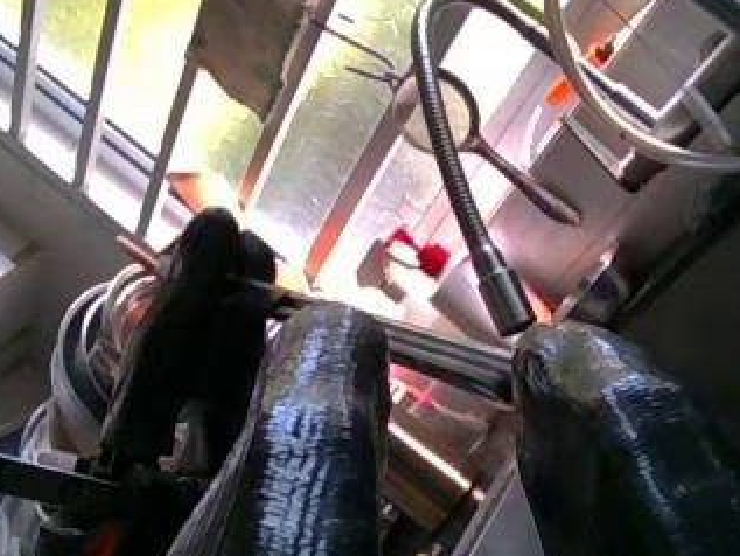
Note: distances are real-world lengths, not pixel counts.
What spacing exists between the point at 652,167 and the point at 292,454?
0.624 meters

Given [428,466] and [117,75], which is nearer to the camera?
[428,466]

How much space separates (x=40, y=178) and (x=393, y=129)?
1.734 feet

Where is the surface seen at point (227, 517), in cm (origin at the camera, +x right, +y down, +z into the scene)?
(-1.0, 1.7, 6.4)

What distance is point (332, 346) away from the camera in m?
0.087

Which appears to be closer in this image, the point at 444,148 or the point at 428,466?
the point at 444,148

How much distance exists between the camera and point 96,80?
1.004 meters

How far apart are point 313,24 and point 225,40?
0.361 ft

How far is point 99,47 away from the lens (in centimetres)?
98.0

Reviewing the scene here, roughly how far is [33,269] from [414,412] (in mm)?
668

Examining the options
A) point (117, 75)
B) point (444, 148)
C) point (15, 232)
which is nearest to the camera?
point (444, 148)

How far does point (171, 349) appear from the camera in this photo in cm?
29.4

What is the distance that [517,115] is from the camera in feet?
2.591

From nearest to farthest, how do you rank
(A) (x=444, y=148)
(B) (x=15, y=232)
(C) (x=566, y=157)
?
(A) (x=444, y=148) → (C) (x=566, y=157) → (B) (x=15, y=232)

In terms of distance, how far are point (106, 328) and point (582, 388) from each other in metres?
0.915

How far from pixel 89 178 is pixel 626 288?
688mm

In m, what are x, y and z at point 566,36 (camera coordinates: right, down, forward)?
(0.138, -0.171, 0.647)

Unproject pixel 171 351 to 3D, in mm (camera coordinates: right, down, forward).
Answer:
(-65, 23, 294)

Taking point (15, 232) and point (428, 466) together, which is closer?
point (428, 466)

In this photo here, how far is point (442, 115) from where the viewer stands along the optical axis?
0.556 m

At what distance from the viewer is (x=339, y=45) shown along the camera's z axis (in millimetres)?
838

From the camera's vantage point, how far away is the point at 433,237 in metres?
0.847

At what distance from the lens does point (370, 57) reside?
0.827 m
